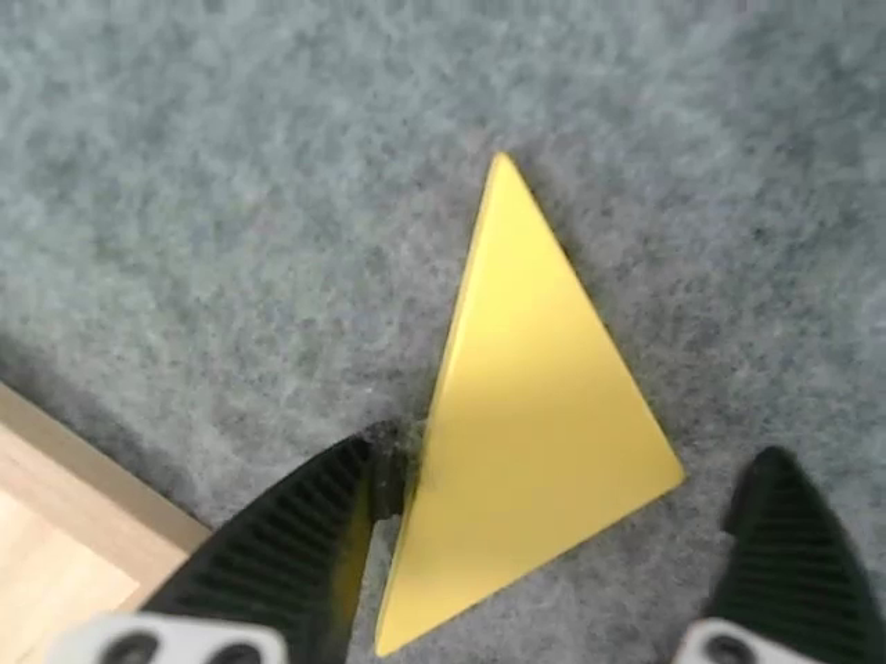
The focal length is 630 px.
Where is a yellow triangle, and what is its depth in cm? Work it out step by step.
Location: (546, 446)
Opposite edges: (432, 402), (679, 463)
Size in pixels = sqrt((679 - 432)**2 + (463 - 402)**2) = 254 px
Physical size ~ 4.8 cm
Depth = focal length * physical size / size in pixels = 630 * 4.8 / 254 = 11.9 cm
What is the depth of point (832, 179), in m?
0.11
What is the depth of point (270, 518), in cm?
9.3
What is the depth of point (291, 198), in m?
0.10
